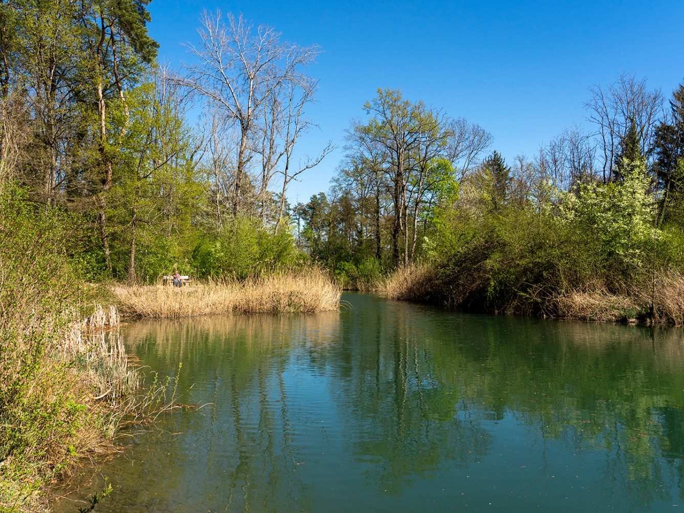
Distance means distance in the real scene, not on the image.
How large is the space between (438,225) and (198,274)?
20.8m

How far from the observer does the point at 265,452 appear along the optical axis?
17.2 ft

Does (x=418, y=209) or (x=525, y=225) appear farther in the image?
(x=418, y=209)

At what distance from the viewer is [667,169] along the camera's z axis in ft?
108

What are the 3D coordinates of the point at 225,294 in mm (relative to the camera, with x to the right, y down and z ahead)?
(-4216, 1378, 18582)

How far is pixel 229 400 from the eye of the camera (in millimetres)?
7193

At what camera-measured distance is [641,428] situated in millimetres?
6169

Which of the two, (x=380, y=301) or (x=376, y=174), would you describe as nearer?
(x=380, y=301)

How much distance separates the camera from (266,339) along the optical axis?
13.0 meters

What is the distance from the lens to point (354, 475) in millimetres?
4725

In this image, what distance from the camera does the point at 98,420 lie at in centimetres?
497

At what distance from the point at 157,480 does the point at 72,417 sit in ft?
3.12

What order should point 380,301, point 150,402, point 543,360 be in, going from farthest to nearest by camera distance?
1. point 380,301
2. point 543,360
3. point 150,402

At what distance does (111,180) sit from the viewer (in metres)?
20.5

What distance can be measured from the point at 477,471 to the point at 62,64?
23.1m

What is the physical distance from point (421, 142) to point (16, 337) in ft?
105

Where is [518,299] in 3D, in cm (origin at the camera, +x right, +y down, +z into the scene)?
(676, 165, 1996)

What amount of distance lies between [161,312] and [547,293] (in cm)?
1370

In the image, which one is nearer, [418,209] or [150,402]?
[150,402]

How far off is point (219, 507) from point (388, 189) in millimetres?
34036

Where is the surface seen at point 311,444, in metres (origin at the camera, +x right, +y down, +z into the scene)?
(-0.32, 2.01, 5.53)

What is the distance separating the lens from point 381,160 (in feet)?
118

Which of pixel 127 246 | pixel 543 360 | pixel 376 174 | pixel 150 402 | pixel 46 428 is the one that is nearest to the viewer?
pixel 46 428
